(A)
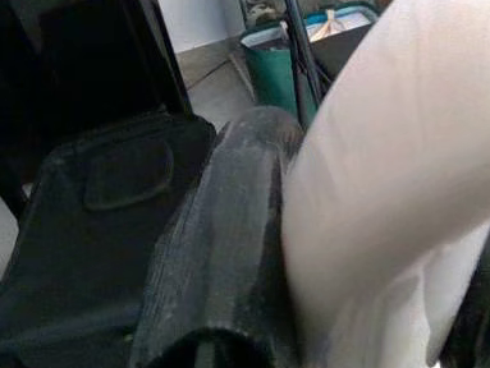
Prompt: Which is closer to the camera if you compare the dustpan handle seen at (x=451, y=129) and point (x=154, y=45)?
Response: The dustpan handle seen at (x=451, y=129).

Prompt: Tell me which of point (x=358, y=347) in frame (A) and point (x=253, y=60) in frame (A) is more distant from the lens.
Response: Point (x=253, y=60) in frame (A).

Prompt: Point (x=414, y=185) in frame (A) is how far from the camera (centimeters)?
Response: About 6.5 cm.

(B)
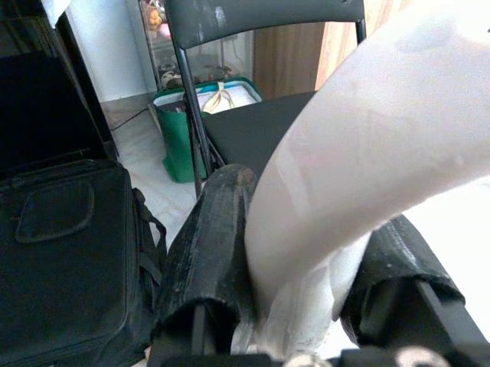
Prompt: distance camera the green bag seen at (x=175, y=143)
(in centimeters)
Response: About 100.6 cm.

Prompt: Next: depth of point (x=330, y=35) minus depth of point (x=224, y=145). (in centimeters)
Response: About 33.0 cm.

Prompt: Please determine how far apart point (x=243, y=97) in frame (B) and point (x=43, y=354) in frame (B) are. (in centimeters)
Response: About 85.6 cm.

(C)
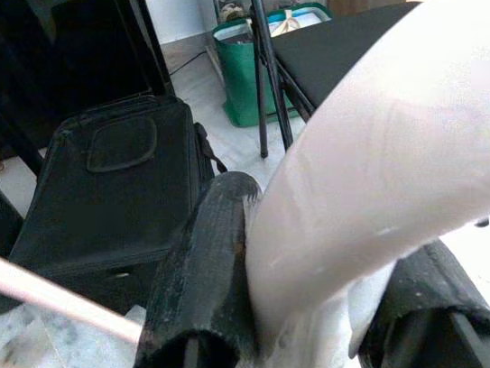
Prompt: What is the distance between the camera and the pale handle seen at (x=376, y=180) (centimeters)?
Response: About 6.1 cm.

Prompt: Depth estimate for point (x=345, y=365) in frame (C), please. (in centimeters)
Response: About 6.7 cm.

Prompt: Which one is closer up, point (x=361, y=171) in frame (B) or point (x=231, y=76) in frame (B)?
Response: Point (x=361, y=171) in frame (B).

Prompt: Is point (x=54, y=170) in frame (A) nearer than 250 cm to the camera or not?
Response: Yep.

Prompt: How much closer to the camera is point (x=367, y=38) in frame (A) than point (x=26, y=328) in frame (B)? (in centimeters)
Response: 46.2 cm.

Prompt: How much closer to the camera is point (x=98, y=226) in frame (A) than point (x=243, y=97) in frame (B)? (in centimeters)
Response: 15.2 cm.

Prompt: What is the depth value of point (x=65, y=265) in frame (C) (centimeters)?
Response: About 65.3 cm.

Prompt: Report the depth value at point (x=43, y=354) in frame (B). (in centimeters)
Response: About 51.2 cm.

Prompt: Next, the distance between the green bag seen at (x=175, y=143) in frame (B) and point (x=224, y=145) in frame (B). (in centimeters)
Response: About 41.5 cm.

